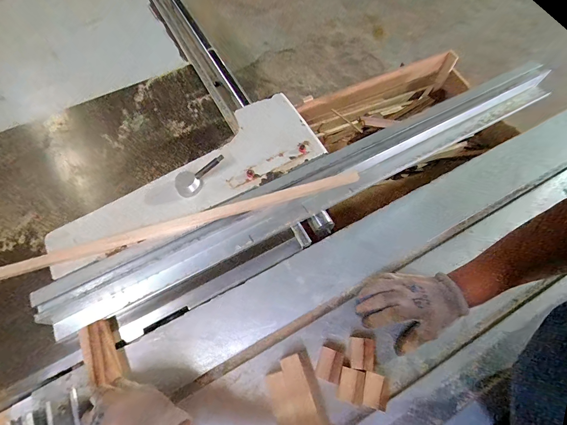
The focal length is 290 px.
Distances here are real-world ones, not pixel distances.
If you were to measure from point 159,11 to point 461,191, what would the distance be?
0.974 meters

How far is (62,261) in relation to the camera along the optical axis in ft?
1.647

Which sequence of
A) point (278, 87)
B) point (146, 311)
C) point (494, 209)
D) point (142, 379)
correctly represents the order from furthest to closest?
point (278, 87), point (494, 209), point (146, 311), point (142, 379)

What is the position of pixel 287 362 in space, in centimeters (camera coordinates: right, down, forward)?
(0.6, 23.3, 44.9)

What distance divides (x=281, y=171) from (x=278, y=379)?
365 millimetres

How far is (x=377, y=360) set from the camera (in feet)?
1.553

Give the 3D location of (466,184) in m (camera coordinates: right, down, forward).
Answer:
(0.394, -0.060, 0.622)

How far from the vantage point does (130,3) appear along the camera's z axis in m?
0.915

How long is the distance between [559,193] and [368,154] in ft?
1.318

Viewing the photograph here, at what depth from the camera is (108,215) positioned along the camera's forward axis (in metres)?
0.551

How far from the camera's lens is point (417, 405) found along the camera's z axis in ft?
1.492

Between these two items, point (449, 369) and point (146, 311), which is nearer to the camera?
point (449, 369)

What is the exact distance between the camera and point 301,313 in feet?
1.741

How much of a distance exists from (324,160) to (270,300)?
0.975 ft

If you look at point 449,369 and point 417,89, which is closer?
point 449,369

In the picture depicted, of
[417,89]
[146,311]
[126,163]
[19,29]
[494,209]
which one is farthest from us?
[417,89]

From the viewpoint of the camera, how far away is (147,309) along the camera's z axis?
0.526 metres

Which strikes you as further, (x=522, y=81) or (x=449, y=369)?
(x=522, y=81)

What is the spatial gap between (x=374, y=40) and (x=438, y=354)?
1.815 metres

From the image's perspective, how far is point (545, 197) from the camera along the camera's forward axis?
0.596 meters

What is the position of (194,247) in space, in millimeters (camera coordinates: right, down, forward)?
(-164, 64, 532)

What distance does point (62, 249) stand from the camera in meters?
0.516

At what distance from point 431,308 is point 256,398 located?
1.010ft
